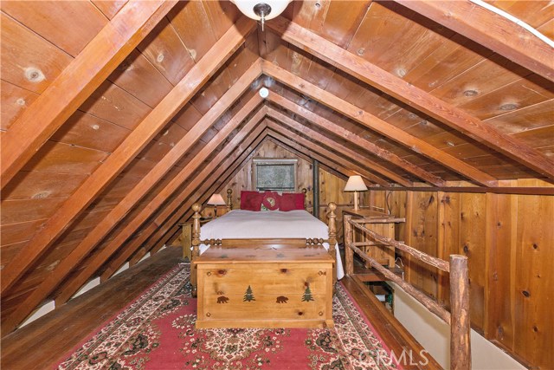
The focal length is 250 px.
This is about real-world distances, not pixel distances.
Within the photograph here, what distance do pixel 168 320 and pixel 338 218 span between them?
3.57m

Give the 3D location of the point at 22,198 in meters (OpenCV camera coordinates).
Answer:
(-1.29, 0.07, 1.26)

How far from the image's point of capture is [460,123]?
147 centimetres

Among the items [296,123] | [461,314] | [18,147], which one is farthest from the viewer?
[296,123]

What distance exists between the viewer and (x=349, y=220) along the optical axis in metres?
3.30

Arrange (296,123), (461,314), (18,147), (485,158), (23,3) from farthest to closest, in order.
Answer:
(296,123) > (485,158) > (461,314) > (18,147) > (23,3)

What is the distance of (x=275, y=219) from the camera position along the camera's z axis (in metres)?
3.22

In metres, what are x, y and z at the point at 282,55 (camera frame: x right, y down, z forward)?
(0.04, -1.02, 1.97)

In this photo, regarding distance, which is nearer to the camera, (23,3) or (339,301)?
(23,3)

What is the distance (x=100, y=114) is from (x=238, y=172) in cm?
379

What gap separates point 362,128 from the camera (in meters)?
2.47

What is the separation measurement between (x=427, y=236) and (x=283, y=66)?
8.24 feet

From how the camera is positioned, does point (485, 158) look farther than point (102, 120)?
Yes

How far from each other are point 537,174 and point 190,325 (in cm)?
278

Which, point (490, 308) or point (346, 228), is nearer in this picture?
point (490, 308)

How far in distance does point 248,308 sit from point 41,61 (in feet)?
6.37

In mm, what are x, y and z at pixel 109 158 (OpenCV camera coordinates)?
(-1023, -164, 1521)

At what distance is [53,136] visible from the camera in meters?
1.18

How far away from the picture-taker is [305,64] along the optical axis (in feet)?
6.35

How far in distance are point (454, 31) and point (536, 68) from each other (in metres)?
0.33

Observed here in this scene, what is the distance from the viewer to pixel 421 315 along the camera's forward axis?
2.80 m

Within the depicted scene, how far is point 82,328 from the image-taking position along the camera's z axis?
2.03m

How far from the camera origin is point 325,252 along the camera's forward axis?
231 cm
